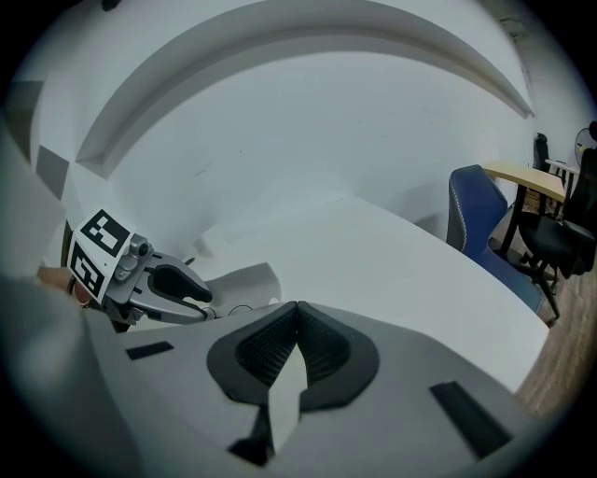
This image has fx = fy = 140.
> Tell me the distance from the viewpoint to point (339, 163). (Unit: cm) Tell me briefly.
Somewhere near 43.3 cm.
> what is distance of point (283, 320) to the camera
(Unit: cm) Tell me briefly.
Looks like 8.6 cm.
> Distance of point (266, 110) from the lens, in cm? Tell me briefly.
Depth: 32.5 cm.
